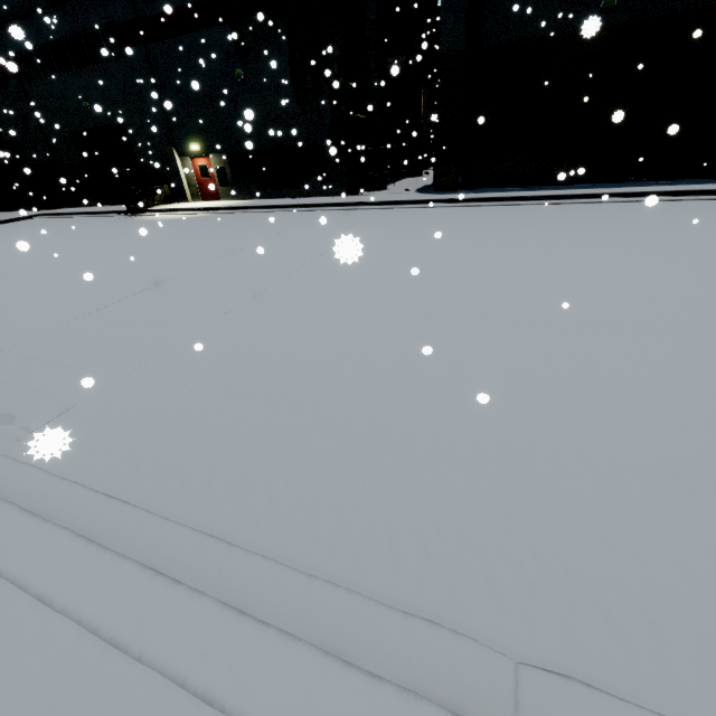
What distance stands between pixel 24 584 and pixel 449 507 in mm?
2821

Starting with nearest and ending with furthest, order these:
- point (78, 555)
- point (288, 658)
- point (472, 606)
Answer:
point (288, 658) < point (472, 606) < point (78, 555)

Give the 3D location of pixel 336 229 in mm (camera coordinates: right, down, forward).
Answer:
(-750, -4406, 12312)

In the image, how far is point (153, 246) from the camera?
494 inches

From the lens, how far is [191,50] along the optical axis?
1766 centimetres

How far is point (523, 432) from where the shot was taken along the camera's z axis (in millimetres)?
3365

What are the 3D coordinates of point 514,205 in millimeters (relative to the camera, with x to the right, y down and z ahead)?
(5844, -5719, 13406)

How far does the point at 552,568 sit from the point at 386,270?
21.6 ft

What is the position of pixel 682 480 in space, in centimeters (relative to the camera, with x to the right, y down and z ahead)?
(252, 95, 277)

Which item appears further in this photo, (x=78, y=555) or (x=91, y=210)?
(x=91, y=210)

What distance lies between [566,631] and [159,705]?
2.13 metres

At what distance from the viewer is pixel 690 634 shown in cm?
195

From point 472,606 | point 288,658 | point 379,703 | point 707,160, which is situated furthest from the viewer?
point 707,160

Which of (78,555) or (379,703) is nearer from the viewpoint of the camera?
(379,703)

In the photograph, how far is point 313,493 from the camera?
295cm

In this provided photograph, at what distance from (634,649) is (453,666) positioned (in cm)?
99

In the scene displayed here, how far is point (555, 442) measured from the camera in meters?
3.22

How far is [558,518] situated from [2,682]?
133 inches

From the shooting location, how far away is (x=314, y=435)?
11.7 feet

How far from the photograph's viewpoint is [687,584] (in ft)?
7.08

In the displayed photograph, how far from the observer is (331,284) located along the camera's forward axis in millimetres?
7445

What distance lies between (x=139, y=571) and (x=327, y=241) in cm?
1002

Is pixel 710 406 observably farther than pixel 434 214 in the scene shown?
No
